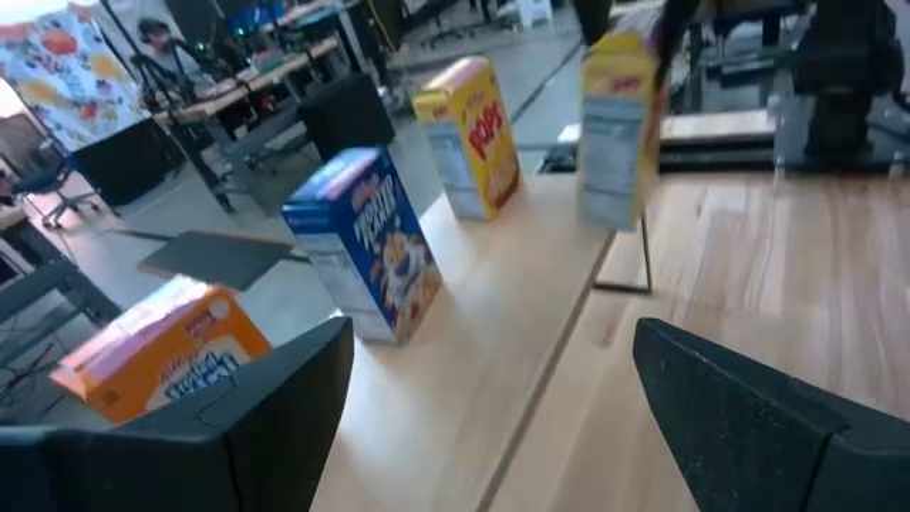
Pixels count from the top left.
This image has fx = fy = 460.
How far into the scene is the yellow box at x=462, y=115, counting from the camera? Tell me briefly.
Roughly 37.5 cm.
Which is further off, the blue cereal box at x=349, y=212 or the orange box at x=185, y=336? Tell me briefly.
It's the blue cereal box.
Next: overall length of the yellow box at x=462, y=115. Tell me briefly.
Around 13.3 cm long.
